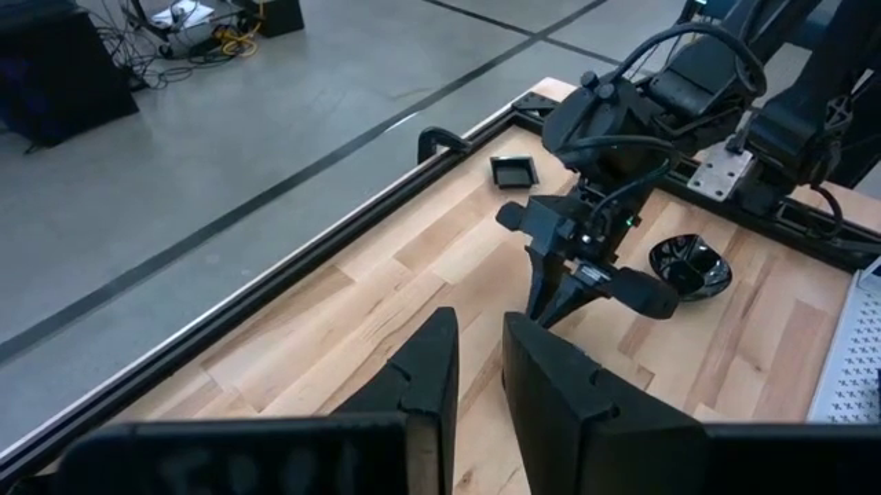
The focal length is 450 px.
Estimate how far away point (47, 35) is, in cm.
191.9
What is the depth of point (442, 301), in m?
0.496
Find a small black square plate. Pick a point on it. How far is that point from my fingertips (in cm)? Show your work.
Where the fingertips would meet: pixel (485, 329), depth ~ 11.0 cm
Small black square plate: pixel (515, 176), depth ~ 62.7 cm
Ahead = object depth - fingertip depth = 62.7 - 11.0 = 51.7 cm
Right of the fingertips ~ 9.0 cm
Down from the fingertips ~ -12.4 cm
Distance = sqrt(ahead**2 + right**2 + down**2) = sqrt(51.7**2 + 9.0**2 + (-12.4)**2) = 53.9 cm
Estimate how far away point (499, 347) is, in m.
0.460
